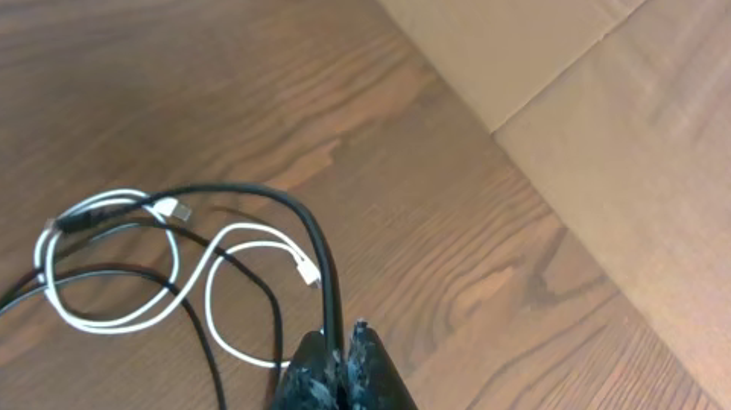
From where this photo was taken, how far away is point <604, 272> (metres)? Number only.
0.52
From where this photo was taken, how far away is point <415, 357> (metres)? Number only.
0.41
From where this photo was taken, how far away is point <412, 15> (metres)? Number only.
0.57
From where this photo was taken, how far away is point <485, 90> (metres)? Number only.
0.54
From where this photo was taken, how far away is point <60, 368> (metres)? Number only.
0.31
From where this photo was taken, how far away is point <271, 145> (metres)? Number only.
0.45
